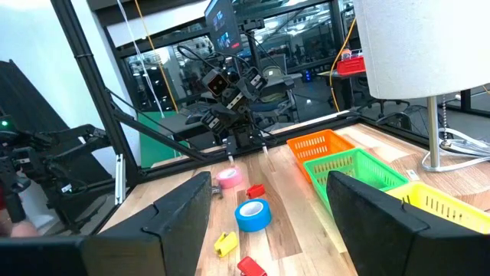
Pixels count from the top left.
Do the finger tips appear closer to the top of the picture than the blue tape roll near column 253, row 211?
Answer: Yes.
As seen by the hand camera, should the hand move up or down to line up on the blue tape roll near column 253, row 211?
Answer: In the camera picture, the vertical way to aim at the blue tape roll near column 253, row 211 is down.
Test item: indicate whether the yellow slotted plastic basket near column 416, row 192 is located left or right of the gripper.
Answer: Relative to the end effector, the yellow slotted plastic basket near column 416, row 192 falls on the right.
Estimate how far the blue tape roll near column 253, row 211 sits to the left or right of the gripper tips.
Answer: With respect to the gripper tips, the lateral displacement of the blue tape roll near column 253, row 211 is 0.7 cm left.
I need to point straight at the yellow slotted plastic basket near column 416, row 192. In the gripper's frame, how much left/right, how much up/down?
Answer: Aligning the claw with the yellow slotted plastic basket near column 416, row 192 in the tool frame takes 20.4 cm right and 12.3 cm down.
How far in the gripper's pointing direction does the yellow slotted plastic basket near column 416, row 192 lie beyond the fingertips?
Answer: Along the gripper's pointing direction, the yellow slotted plastic basket near column 416, row 192 lies ahead of the fingertips by 17.8 cm.
